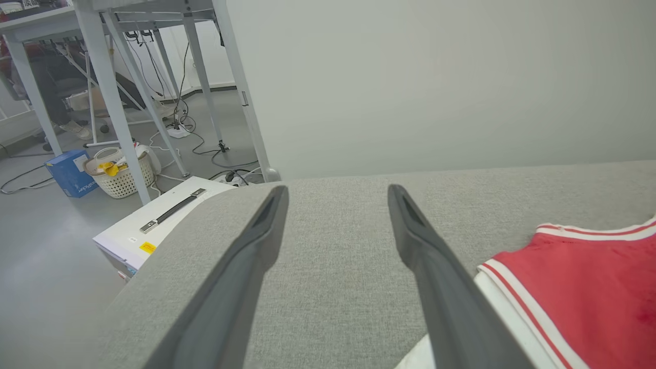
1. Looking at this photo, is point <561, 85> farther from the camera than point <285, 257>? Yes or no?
yes
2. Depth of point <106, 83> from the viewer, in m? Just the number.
0.695
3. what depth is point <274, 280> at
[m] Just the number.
0.228
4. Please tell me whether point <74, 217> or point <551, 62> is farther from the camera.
point <74, 217>
